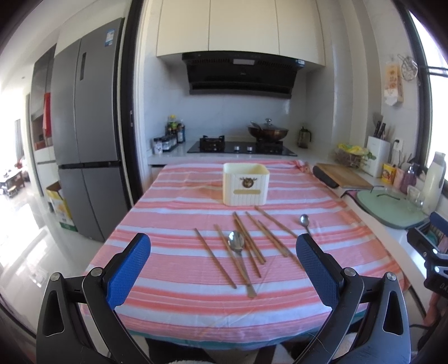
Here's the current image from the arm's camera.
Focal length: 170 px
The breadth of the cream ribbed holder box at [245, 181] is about 6in.
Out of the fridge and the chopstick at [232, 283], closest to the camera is the chopstick.
